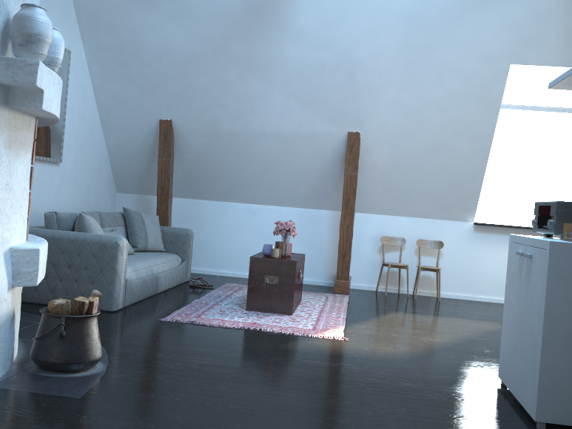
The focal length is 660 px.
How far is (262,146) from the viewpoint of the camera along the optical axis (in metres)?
7.77

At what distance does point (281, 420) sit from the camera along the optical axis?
3.04 metres

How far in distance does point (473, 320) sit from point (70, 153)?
180 inches

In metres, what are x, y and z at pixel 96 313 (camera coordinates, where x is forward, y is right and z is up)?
(3.60, -1.04, -0.55)

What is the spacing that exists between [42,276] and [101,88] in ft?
14.3

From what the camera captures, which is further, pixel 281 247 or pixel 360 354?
pixel 281 247

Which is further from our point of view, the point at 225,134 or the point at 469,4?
the point at 225,134

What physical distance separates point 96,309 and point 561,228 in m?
2.59

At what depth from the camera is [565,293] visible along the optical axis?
10.6 feet

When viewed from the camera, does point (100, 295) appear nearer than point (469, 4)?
Yes

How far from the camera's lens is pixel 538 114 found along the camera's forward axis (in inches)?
541

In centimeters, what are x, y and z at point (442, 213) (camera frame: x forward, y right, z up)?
(806, 191, 1)

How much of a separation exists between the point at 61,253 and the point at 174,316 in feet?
3.47

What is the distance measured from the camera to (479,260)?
26.5ft

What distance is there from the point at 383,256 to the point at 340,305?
59.2 inches

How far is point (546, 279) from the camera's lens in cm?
323

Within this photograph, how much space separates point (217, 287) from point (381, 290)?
2146 mm

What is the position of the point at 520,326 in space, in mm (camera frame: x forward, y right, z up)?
(3654, 1291, -617)

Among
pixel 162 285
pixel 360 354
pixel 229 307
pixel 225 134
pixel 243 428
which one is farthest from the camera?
pixel 225 134

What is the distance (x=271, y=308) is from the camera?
5.91 metres

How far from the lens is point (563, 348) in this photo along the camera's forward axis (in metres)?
3.22

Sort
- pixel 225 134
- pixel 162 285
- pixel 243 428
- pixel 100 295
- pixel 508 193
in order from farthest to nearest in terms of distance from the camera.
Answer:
pixel 508 193 → pixel 225 134 → pixel 162 285 → pixel 100 295 → pixel 243 428

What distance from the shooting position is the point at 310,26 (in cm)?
669
